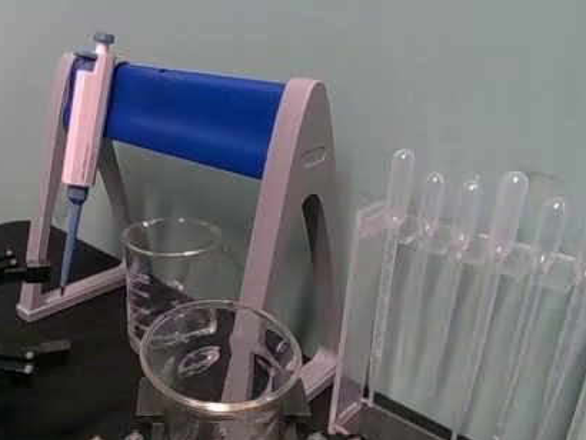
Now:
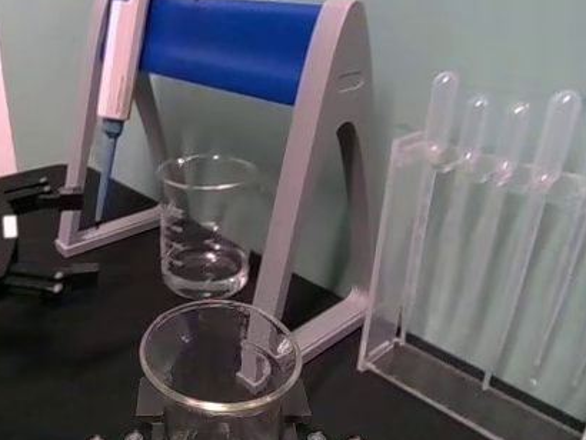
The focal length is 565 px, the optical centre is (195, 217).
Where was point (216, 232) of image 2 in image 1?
[181, 291]
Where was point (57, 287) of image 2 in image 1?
[28, 368]
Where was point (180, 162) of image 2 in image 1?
[145, 225]
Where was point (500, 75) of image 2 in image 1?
[452, 149]
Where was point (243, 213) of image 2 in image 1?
[208, 272]
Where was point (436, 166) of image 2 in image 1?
[398, 237]
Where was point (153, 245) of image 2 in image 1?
[119, 307]
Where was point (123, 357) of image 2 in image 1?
[93, 432]
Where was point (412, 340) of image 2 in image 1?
[380, 400]
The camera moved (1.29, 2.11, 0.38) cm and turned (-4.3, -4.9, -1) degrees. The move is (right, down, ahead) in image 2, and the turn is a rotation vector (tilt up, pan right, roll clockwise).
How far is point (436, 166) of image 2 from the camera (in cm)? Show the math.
Same point in image 1: (398, 237)
Lens distortion: small
With the camera's turn undone = (398, 237) rotated by (4.3, 4.9, 1) degrees = (454, 199)
Disparity in y = 199 − 166 = 33 px
Pixels from centre = 199 − 217 = -18 px
Depth = (focal length × move down − pixels from centre × move ahead) ÷ disparity = (565 × 2.11 − (-18) × 0.38) ÷ 33 = (1192.15 − (-6.84)) ÷ 33 = 1198.99 ÷ 33 = 36.3 cm
